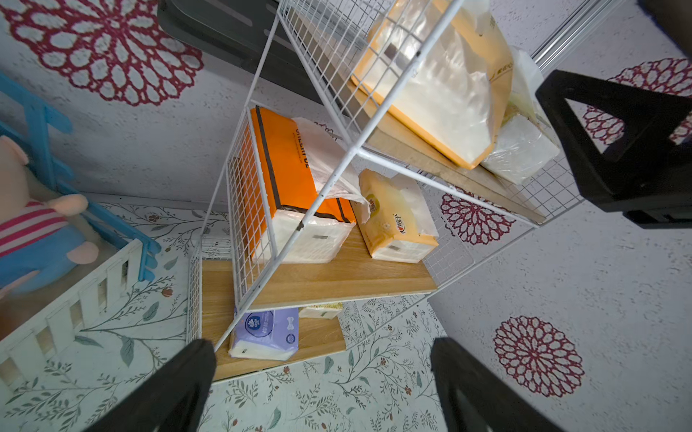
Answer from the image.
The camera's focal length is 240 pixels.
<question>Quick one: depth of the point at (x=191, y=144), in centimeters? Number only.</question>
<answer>46.8</answer>
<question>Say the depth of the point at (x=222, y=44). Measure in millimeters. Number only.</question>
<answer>265</answer>
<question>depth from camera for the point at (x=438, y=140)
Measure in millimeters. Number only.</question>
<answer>163</answer>
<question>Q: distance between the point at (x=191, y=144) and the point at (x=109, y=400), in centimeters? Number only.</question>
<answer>38.1</answer>
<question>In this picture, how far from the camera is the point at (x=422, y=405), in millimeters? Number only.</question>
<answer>535</answer>
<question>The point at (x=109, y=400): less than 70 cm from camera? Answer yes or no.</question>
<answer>yes</answer>
